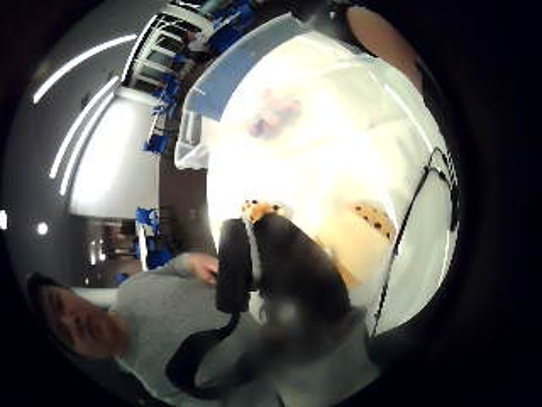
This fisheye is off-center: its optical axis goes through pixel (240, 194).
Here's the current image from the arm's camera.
**Question:** Need the farther of the point at (271, 190) and the point at (187, 255) from the camera.
**Answer:** point at (187, 255)

**Question:** Quick sanity check: the point at (163, 282) more than 60 cm out from the camera? Reply YES or NO.
**Answer:** NO

**Question:** Compute the depth of the point at (270, 207) in camera coordinates. Answer in centimetres. Just the number.
**Answer:** 27.5

**Question:** Which one's nearer, the point at (190, 294) or the point at (200, 258)?
**Answer:** point at (190, 294)

**Question:** Could you work out the distance between the point at (188, 299) and the point at (163, 282), in centimetres? Just the number.
**Answer:** 10.7

**Question:** the depth at the point at (188, 299), in centimetres? Just the number.
**Answer:** 28.0

